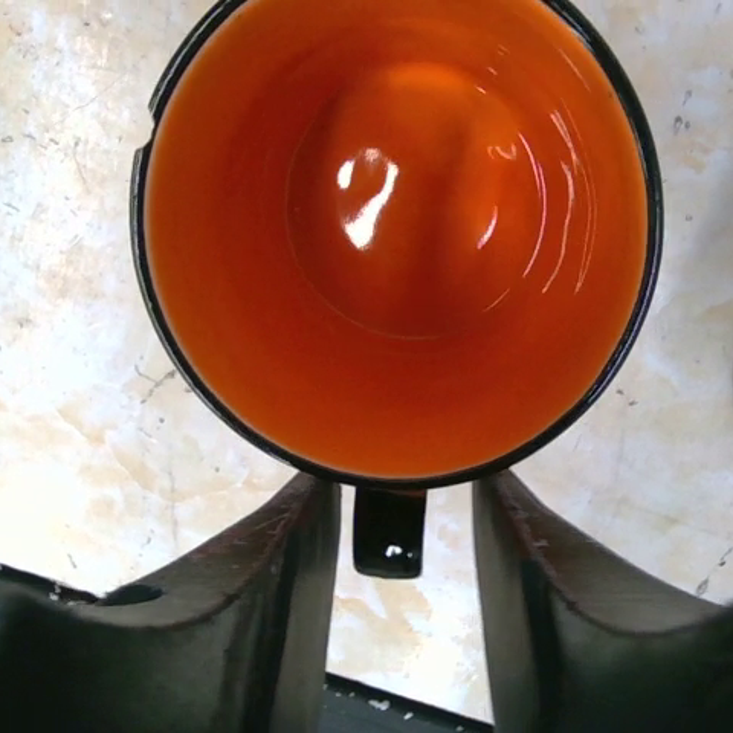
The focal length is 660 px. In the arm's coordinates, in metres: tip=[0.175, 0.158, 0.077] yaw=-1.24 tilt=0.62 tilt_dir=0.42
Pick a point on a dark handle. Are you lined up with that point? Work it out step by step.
Dark handle: at (385, 510)
Going straight down, the gripper lands at: (423, 383)
Error right in the image ≈ -0.004 m
Error up in the image ≈ -0.007 m
Image right, in the arm's axes = (cos(yaw), sin(yaw)) = (cos(-1.24), sin(-1.24)) = (0.325, -0.946)
Image up, in the arm's axes = (-sin(yaw), cos(yaw)) = (0.946, 0.325)
Move = error right × image right + error up × image up = -0.004 × (0.325, -0.946) + (-0.007) × (0.946, 0.325) = (-0.008, 0.002) m
Target = tip + move = (0.175, 0.158) + (-0.008, 0.002) = (0.167, 0.160) m
Distance to move = √((-0.008)² + 0.002²) = 0.008 m
Lined up (within 0.02 m)? 0.008 < 0.02, so yes
